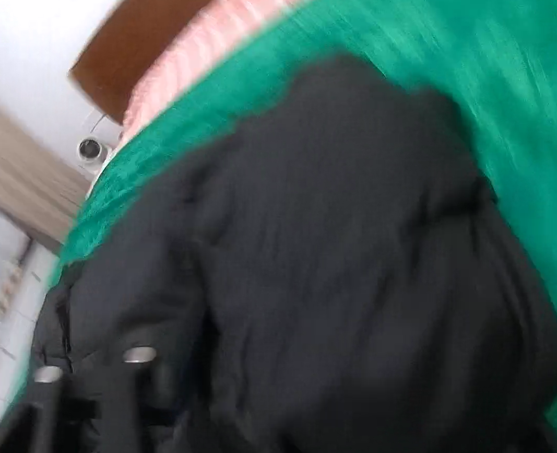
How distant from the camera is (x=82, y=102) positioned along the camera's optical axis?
75.77 inches

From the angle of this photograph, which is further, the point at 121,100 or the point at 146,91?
the point at 121,100

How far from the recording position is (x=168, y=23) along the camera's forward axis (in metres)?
1.463

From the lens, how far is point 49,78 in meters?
1.749

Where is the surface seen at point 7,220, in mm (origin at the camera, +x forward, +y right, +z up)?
(1961, -2228, 21)

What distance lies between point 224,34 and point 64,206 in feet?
6.550

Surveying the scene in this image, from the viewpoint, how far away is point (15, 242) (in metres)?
2.135

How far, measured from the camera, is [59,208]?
86.29 inches

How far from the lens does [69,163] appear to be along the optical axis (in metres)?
2.366

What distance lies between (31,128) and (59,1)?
1.190m

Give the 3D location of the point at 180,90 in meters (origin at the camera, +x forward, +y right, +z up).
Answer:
(1.193, -0.398, 0.552)

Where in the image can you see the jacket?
[321,243]

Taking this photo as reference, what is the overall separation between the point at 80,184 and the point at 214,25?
1.959 meters

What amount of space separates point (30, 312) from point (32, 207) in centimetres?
81.5

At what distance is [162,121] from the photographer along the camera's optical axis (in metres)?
0.950

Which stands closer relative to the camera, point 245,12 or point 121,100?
point 245,12

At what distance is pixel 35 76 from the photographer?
5.632ft

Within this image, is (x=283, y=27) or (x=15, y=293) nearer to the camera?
(x=283, y=27)
